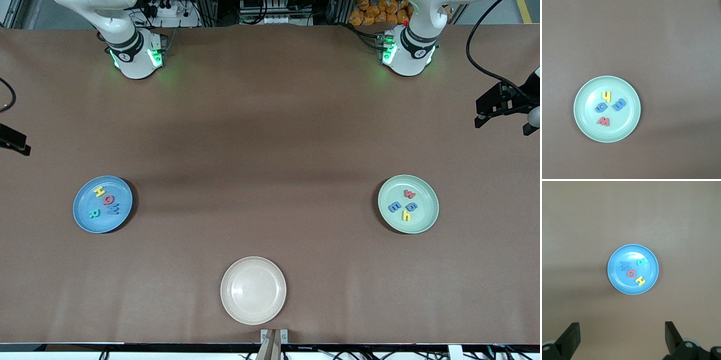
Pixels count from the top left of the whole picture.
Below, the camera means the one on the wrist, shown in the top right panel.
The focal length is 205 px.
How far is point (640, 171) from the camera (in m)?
0.66
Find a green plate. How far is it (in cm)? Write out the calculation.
Location: (587, 127)
Endpoints: (573, 109), (640, 109)
Size in pixels = 640 - 573 = 67 px
Real size ~ 20.1 cm
Distance from the camera = focal length * real size / size in pixels = 205 * 20.1 / 67 = 61.5 cm
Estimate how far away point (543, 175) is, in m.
0.65
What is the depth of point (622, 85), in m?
0.62
